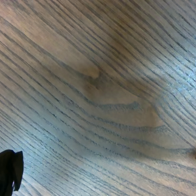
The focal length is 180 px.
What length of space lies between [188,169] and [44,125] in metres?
0.130

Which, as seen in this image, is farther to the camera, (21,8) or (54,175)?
(54,175)

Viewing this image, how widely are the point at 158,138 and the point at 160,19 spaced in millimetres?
93

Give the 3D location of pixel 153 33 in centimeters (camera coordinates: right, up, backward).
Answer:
(4.1, 4.7, -12.8)

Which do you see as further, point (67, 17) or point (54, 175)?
point (54, 175)

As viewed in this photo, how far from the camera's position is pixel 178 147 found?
146 mm

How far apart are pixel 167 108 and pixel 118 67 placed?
0.051 meters

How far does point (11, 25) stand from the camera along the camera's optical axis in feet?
0.457

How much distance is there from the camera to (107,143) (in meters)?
0.152

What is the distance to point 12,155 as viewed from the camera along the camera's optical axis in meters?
0.090

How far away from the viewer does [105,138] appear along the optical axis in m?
0.152

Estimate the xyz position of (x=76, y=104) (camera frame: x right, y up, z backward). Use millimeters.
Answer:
(-18, -6, -148)

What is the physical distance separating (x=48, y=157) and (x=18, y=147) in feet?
0.097

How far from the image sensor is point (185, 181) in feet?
0.499

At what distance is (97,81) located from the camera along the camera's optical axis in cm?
14.1

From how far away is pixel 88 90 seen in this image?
14.4cm

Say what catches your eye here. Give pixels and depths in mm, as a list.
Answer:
- brown wood-grain tabletop [92, 81]: 142 mm
